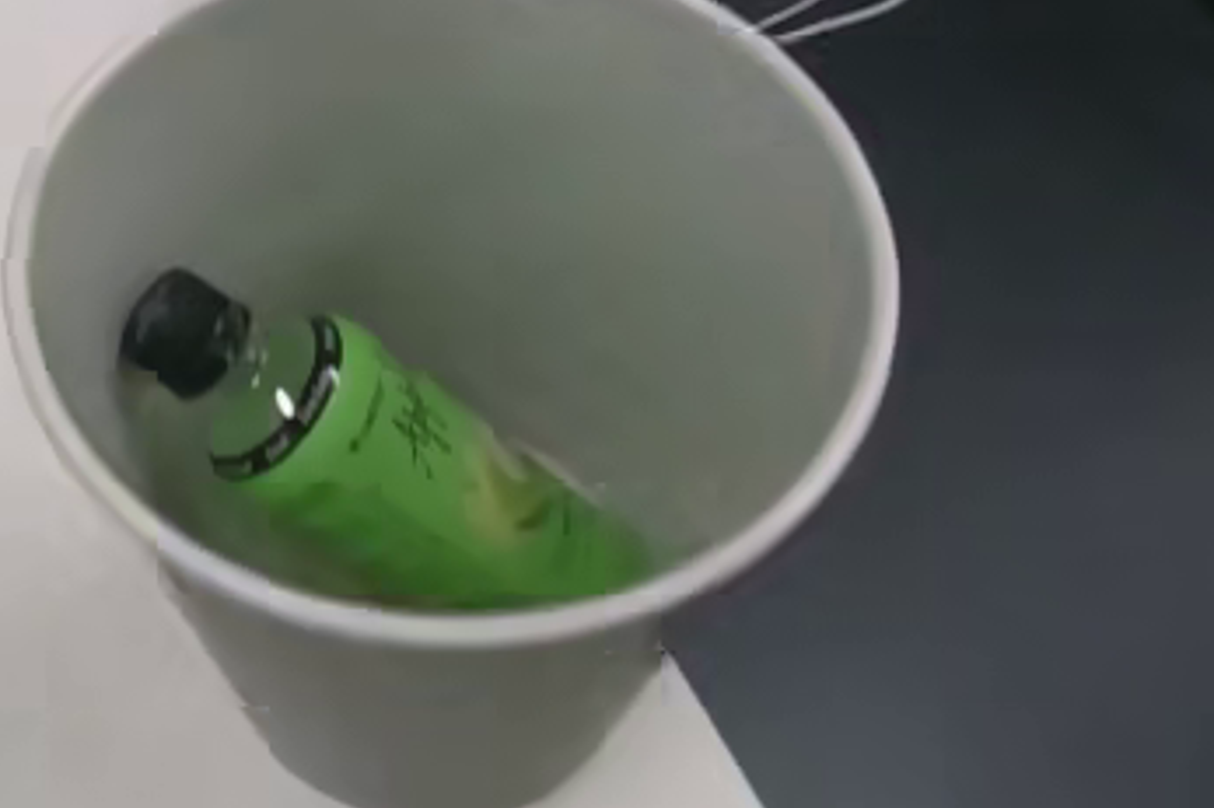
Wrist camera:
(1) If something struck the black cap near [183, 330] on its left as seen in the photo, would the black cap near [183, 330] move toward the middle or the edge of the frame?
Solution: The middle
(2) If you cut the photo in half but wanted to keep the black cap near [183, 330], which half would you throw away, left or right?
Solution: Right
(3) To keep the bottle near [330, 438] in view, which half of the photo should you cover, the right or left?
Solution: Right
